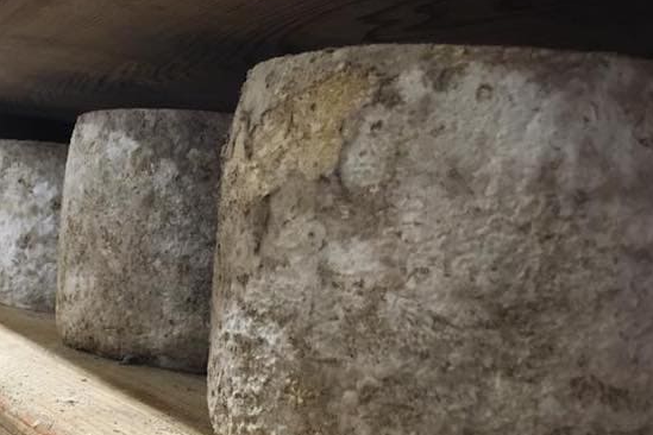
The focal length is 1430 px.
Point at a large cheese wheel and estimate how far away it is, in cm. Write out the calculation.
Location: (140, 235)
Edge pixels: (131, 359), (148, 109)
Size in pixels = sqrt((148 - 131)^2 + (359 - 109)^2) = 251 px
True size: about 15.0 cm
Depth = focal length * true size / size in pixels = 1430 * 15.0 / 251 = 85.5 cm
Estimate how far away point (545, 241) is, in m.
0.630
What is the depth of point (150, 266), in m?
0.845
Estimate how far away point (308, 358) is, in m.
0.666
